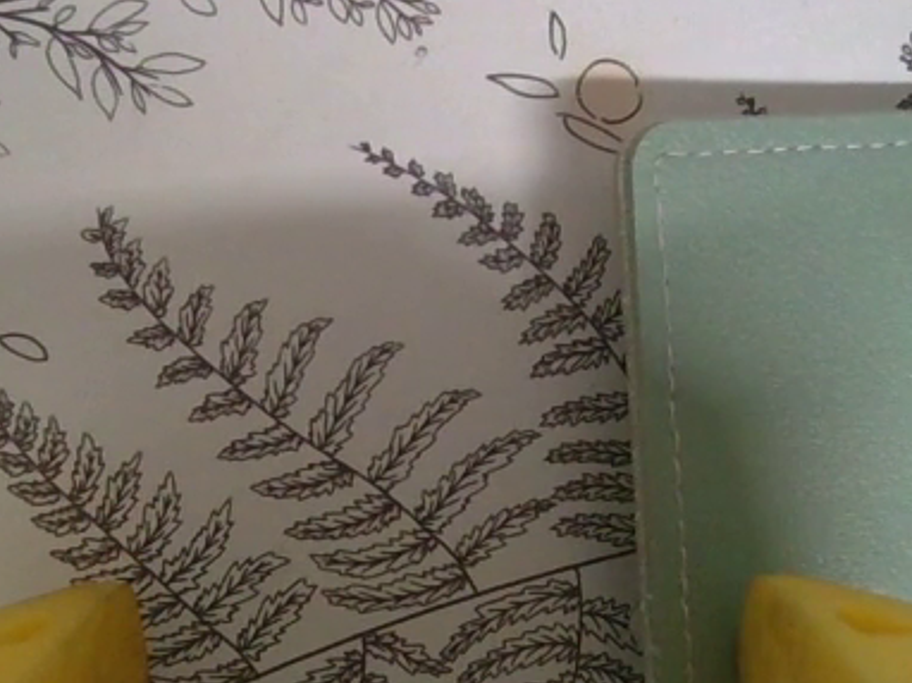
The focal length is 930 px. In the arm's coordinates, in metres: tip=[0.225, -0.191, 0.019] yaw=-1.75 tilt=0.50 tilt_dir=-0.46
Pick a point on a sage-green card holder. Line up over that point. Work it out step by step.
Sage-green card holder: pixel (884, 397)
Going straight down, the gripper lands at: (435, 599)
Error right in the image ~ 0.048 m
Error up in the image ~ 0.022 m
Image right, in the arm's axes = (cos(yaw), sin(yaw)) = (cos(-1.75), sin(-1.75)) = (-0.178, -0.984)
Image up, in the arm's axes = (-sin(yaw), cos(yaw)) = (0.984, -0.178)
Move = error right * image right + error up * image up = 0.048 * (-0.178, -0.984) + 0.022 * (0.984, -0.178) = (0.013, -0.051) m
Goal = tip + move = (0.225, -0.191) + (0.013, -0.051) = (0.238, -0.242) m
Distance to move = sqrt(0.013**2 + (-0.051)**2) = 0.053 m
Lined up already (within 0.02 m)? 0.053 >= 0.02, so no
